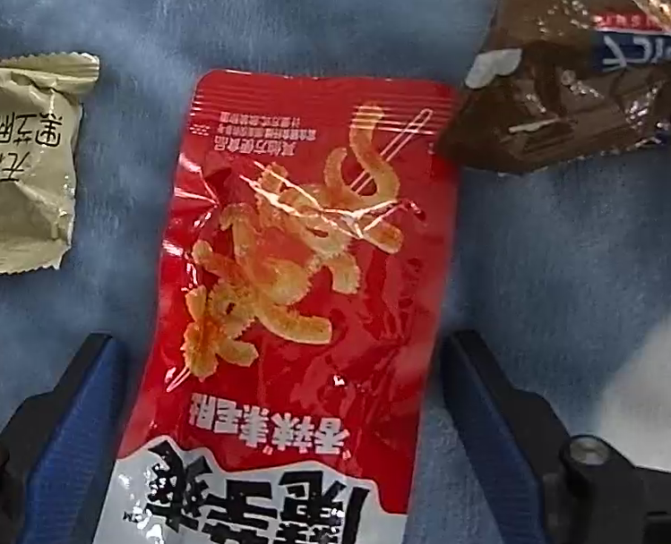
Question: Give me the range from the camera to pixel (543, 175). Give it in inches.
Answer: 4.4 in

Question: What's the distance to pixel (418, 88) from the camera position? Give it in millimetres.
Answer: 119 mm

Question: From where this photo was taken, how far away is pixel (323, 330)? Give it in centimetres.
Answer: 10.9 cm

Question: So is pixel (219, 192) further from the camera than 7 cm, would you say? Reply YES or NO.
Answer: YES

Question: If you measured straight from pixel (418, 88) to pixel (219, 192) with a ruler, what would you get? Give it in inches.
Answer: 2.0 in

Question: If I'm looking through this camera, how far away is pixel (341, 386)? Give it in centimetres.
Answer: 10.6 cm

